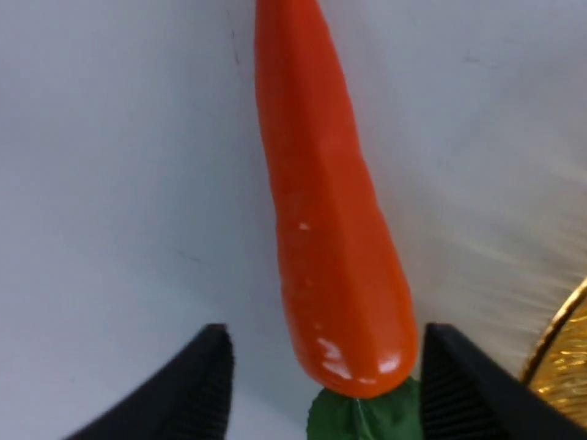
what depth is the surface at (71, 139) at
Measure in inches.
7.9 in, roughly.
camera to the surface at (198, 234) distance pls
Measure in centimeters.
I'd estimate 20.6 cm.
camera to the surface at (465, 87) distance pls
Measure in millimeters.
The surface at (465, 87) sits about 196 mm away.
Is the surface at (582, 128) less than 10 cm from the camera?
no
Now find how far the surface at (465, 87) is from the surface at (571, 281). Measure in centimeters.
8.4 cm or so.
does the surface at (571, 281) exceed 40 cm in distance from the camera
no
